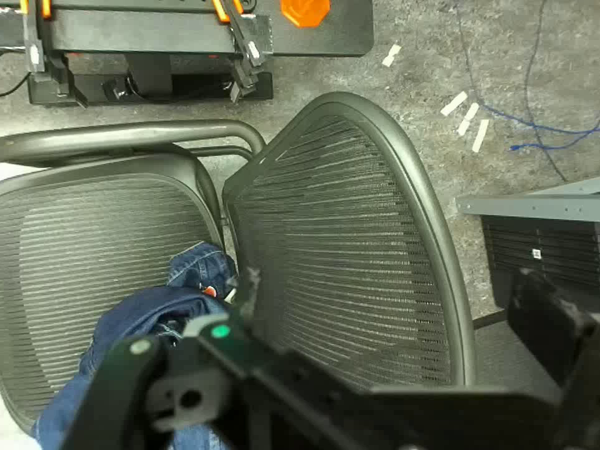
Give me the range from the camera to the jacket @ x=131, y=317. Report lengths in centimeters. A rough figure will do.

73cm

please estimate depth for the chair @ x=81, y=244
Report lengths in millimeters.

838mm

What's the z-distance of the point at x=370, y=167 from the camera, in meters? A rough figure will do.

0.48m

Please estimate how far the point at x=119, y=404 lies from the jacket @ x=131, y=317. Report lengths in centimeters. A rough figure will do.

69cm

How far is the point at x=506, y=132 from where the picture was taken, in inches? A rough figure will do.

60in

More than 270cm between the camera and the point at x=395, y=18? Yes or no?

no

